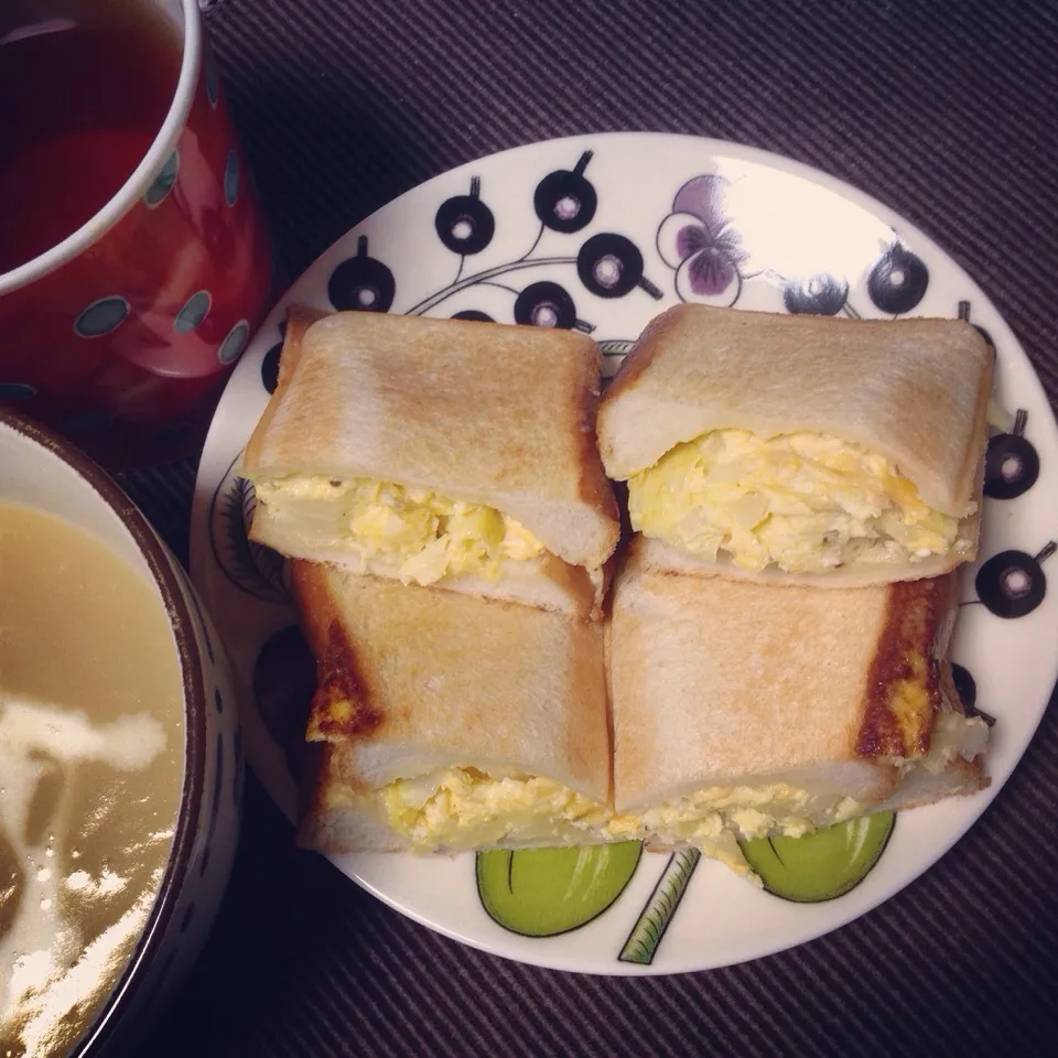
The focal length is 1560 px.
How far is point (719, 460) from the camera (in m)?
0.360
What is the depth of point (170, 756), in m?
0.326
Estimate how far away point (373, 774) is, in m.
0.362
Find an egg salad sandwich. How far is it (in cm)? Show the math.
Location: (802, 444)
Endpoints: (601, 434), (981, 454)
Apparent size = √((981 − 601)² + (454 − 434)²) = 381 px
Real size ≈ 8.7 cm
Depth = focal length × real size ÷ apparent size = 1560 × 8.7 ÷ 381 = 35.6 cm
